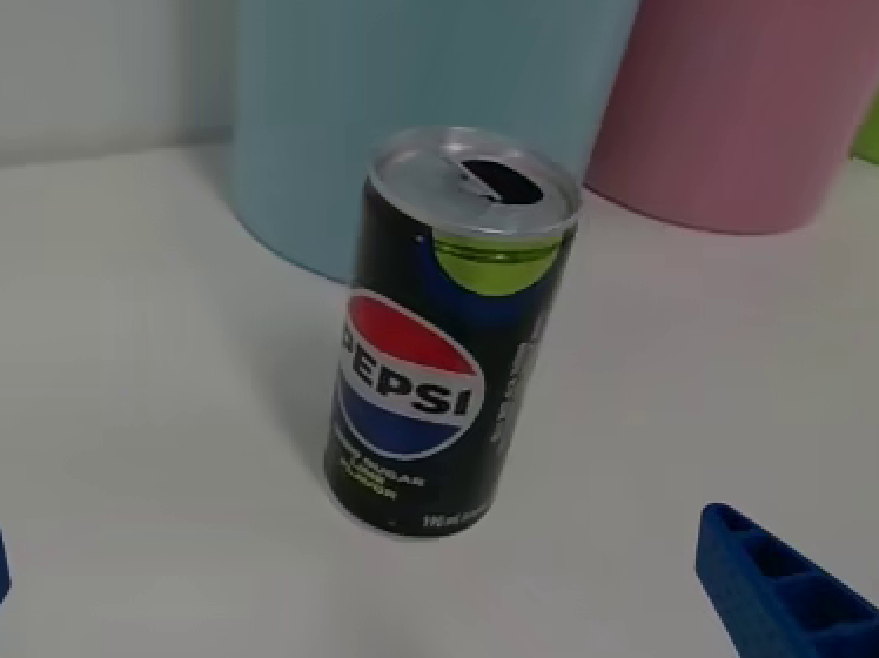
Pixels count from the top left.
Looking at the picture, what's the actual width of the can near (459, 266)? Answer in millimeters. Around 48 millimeters across.
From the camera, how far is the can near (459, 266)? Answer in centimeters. 20.8 centimeters from the camera.
